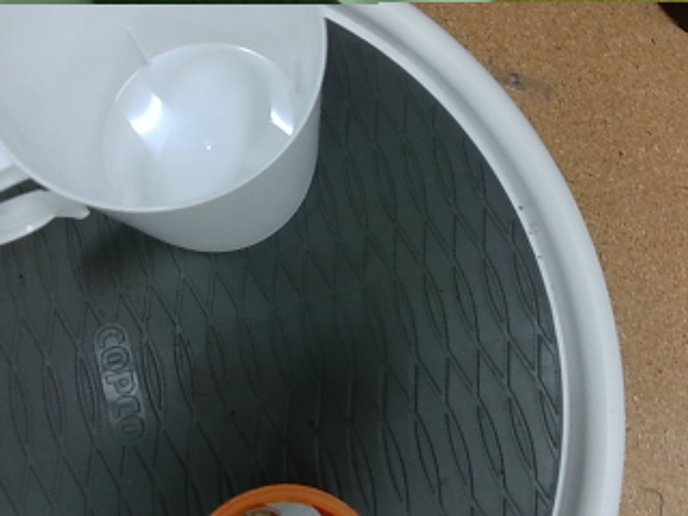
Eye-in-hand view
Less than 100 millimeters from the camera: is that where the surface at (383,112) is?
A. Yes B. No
B. No
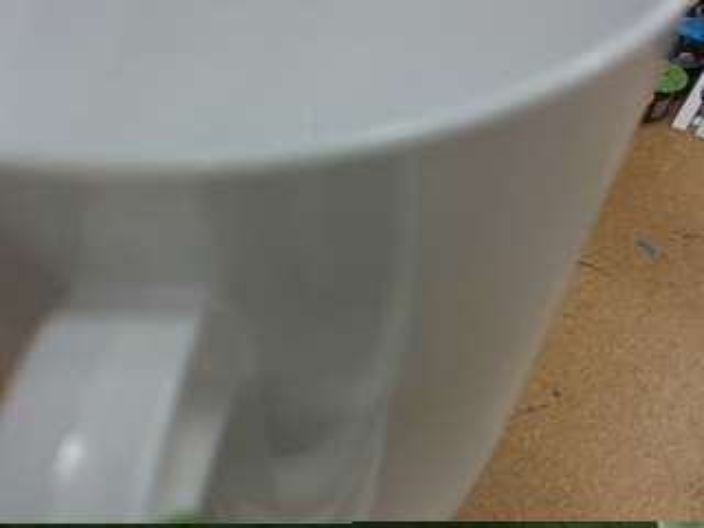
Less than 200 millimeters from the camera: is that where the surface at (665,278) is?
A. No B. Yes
A. No
